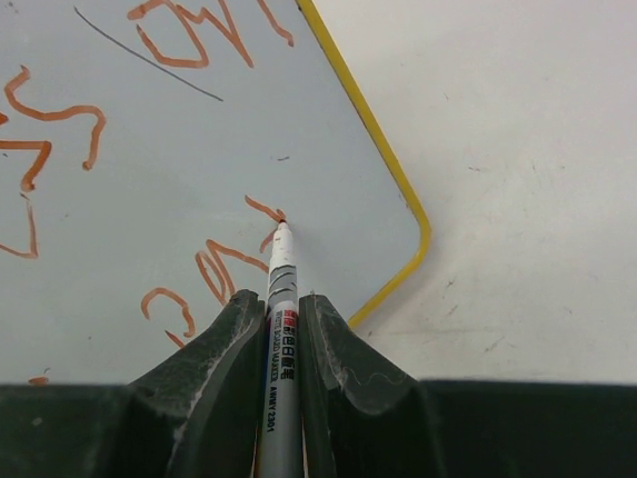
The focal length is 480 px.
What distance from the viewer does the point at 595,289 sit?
243mm

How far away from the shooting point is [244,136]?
0.18 meters

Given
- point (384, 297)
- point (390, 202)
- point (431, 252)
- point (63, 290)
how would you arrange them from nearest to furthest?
point (63, 290), point (390, 202), point (384, 297), point (431, 252)

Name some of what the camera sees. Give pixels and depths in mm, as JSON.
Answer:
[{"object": "silver marker", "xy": [281, 267], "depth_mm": 163}, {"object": "board", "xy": [158, 178], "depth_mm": 170}]

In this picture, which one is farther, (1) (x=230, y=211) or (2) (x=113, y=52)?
(1) (x=230, y=211)

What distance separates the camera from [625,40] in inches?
12.14

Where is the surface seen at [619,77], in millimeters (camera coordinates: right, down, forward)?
(179, -97, 297)

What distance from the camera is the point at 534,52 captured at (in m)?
0.32

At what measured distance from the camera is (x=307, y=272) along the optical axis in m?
0.21

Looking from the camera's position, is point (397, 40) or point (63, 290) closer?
point (63, 290)

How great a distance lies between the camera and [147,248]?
0.18 meters

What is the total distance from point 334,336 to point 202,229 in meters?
0.10

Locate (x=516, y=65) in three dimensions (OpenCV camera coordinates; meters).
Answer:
(0.127, -0.112, 0.319)

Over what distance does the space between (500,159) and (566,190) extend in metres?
0.04

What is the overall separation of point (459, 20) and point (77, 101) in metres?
0.29

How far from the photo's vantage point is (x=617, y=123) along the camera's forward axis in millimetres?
282

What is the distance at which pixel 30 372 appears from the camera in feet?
0.58

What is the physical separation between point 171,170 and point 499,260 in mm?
177
